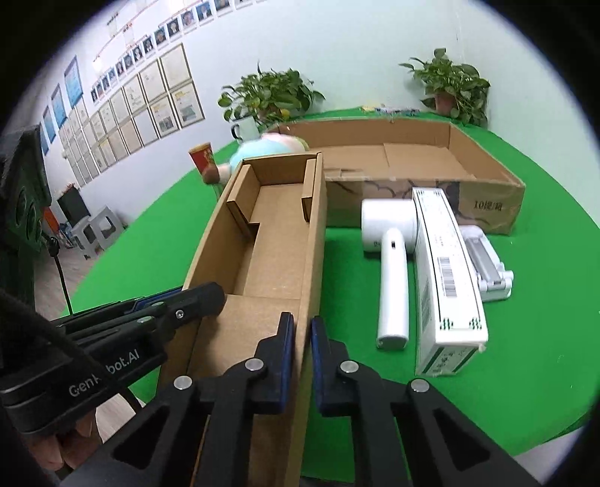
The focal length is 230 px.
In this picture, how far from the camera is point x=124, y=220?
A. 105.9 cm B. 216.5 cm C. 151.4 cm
B.

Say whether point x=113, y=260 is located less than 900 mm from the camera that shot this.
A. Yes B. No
A.

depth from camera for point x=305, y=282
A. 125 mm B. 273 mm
A.

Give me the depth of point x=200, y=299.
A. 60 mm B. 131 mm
B.

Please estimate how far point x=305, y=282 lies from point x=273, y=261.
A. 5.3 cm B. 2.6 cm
A.

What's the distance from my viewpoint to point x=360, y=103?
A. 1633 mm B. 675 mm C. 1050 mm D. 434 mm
C.

